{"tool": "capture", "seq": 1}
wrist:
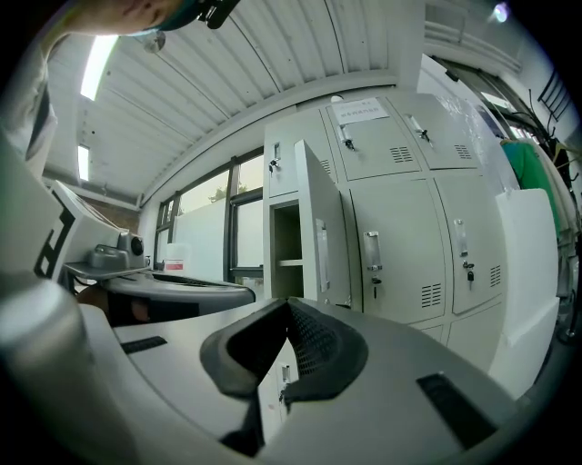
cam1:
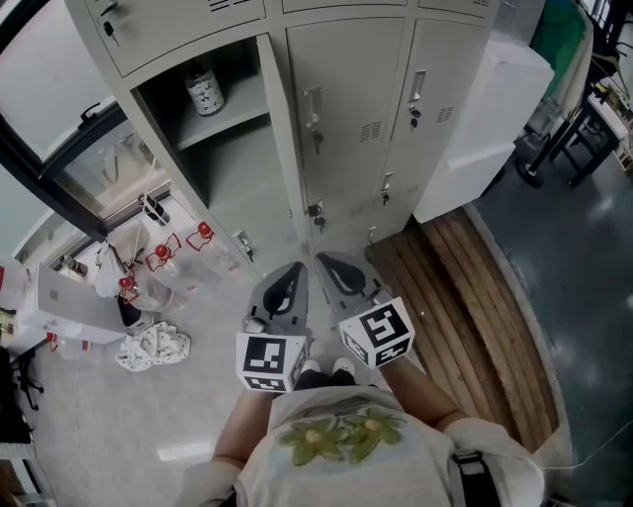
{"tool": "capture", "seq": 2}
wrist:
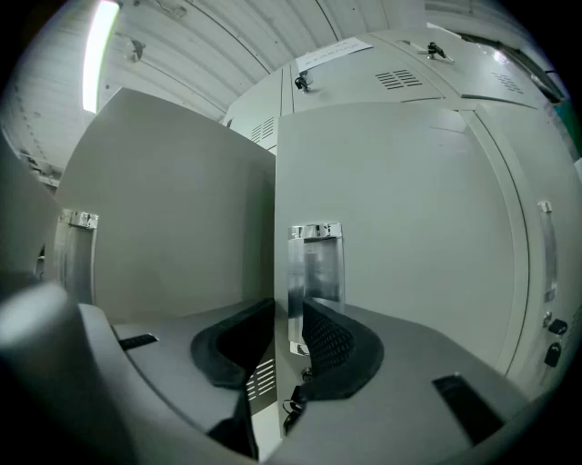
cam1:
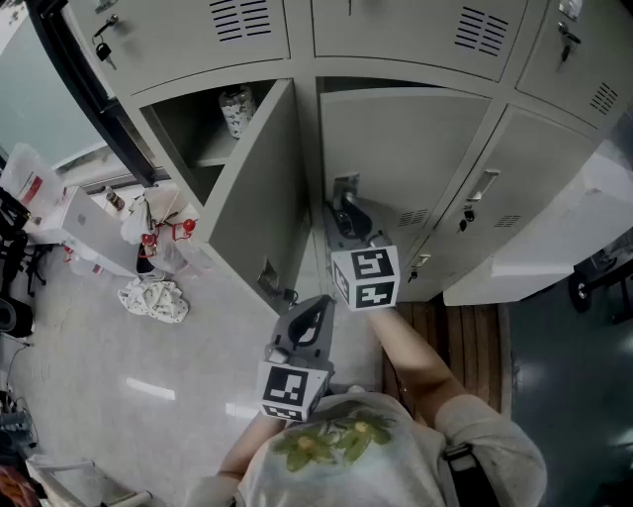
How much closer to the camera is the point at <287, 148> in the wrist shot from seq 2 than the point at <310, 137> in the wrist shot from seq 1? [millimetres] 381
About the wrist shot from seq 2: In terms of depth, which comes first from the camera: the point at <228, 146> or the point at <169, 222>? point at <169, 222>
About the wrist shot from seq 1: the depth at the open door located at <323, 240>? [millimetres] 210
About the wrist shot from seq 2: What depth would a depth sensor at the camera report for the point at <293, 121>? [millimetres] 127
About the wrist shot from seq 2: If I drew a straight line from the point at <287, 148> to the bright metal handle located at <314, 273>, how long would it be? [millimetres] 119
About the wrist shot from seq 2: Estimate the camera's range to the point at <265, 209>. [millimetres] 188
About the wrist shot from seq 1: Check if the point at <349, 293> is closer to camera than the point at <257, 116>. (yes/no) yes
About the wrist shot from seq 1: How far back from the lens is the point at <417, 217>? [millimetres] 313
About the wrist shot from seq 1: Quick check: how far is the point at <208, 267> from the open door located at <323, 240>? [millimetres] 1891
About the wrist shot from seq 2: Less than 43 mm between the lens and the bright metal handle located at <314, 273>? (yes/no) no
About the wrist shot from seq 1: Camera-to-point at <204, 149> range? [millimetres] 1621
